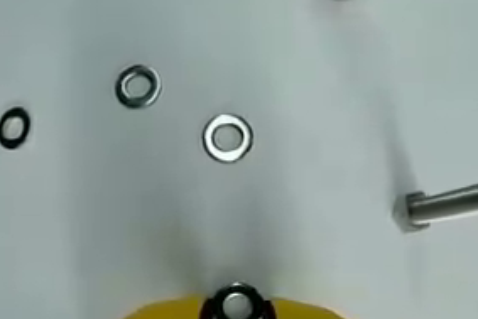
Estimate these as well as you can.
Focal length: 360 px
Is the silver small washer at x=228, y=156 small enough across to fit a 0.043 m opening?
Yes
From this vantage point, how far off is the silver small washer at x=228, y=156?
0.135 m
